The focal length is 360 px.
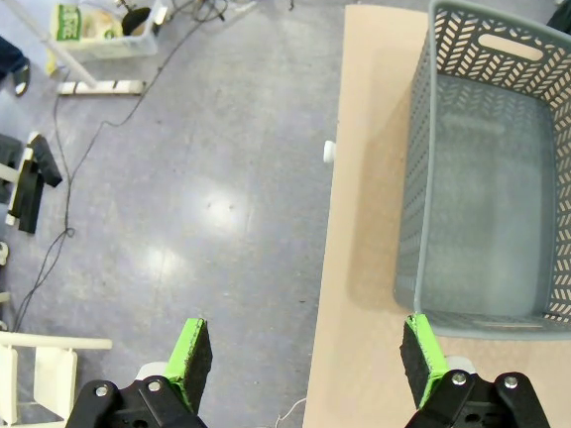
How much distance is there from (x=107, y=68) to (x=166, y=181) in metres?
0.702

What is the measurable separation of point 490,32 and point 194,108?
4.089 feet

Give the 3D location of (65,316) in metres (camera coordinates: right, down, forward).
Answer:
(-0.927, 0.435, 1.279)

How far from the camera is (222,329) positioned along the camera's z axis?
1215 millimetres

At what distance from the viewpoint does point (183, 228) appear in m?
1.293

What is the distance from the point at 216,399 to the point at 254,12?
5.268 feet

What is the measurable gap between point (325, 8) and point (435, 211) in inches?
54.45

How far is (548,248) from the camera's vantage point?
13.60 inches

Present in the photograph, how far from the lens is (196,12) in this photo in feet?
4.839

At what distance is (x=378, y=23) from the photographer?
16.41 inches

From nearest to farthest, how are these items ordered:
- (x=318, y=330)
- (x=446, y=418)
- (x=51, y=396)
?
(x=446, y=418) < (x=318, y=330) < (x=51, y=396)

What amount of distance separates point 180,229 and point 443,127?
3.571 feet

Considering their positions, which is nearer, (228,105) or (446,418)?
(446,418)

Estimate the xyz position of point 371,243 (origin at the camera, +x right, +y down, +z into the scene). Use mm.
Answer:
(90, 31, 372)

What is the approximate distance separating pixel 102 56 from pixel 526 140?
1768 millimetres

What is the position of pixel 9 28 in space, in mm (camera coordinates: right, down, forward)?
(-1939, -1281, 1711)

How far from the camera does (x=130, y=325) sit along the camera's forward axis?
1249mm

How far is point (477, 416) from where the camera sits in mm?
82

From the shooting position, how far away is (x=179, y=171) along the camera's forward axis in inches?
52.49

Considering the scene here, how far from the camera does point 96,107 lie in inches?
56.70

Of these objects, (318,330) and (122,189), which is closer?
(318,330)

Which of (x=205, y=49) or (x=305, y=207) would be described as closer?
(x=305, y=207)

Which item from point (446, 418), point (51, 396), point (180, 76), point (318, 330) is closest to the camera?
point (446, 418)
